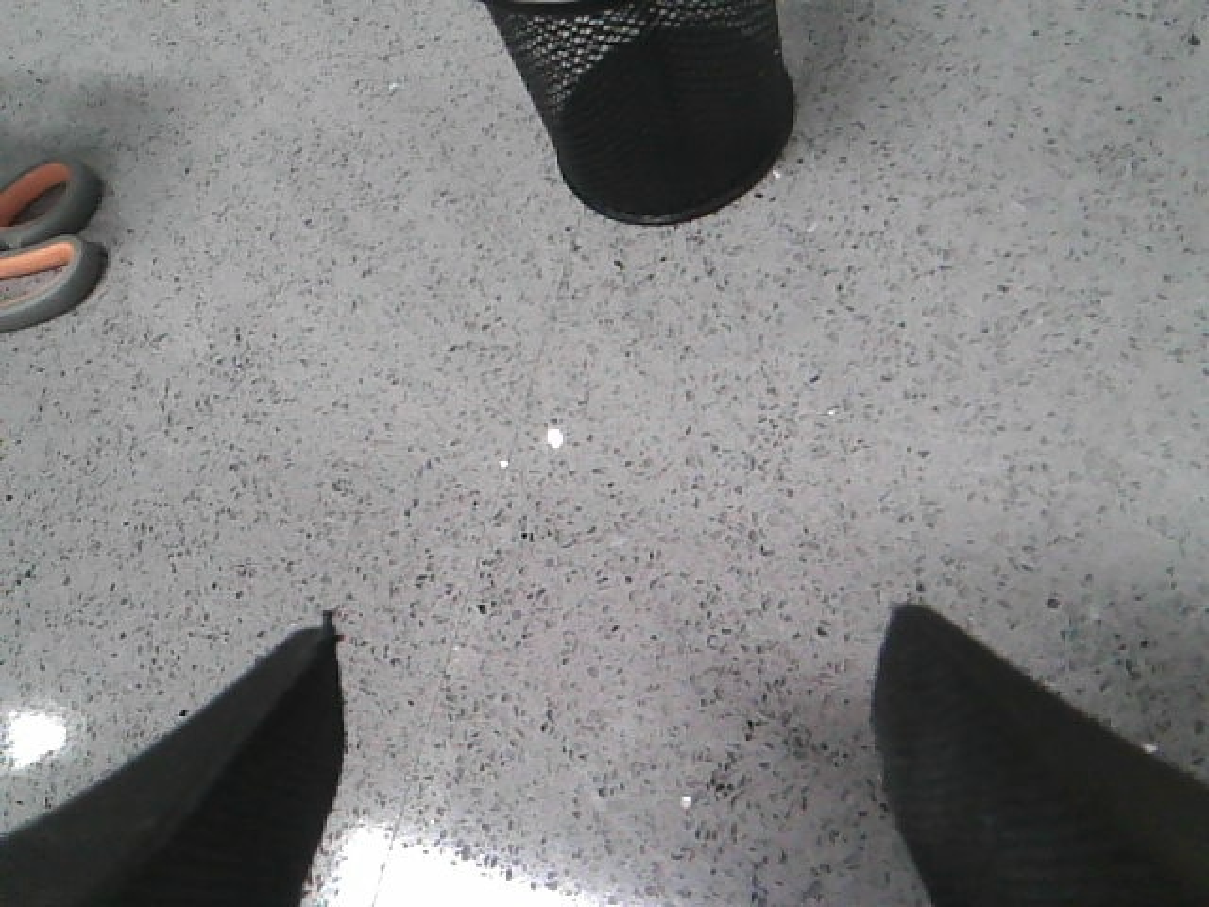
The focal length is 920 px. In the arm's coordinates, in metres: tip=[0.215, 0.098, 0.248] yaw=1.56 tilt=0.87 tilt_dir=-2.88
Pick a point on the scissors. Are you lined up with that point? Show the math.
Scissors: pixel (40, 244)
Where the gripper would land if lowered vertically: (781, 784)
Gap right in the picture: about -0.268 m
Gap up in the picture: about 0.216 m
Picture right, in the arm's axes = (cos(yaw), sin(yaw)) = (cos(1.56), sin(1.56)) = (0.011, 1.000)
Picture up, in the arm's axes = (-sin(yaw), cos(yaw)) = (-1.000, 0.011)
Move = gap right * picture right + gap up * picture up = -0.268 * (0.011, 1.000) + 0.216 * (-1.000, 0.011) = (-0.219, -0.266) m
Target = tip + move = (0.215, 0.098) + (-0.219, -0.266) = (-0.004, -0.168) m
Length of the move = sqrt((-0.219)^2 + (-0.266)^2) = 0.345 m
Lined up (within 0.02 m)? 0.345 >= 0.02, so no
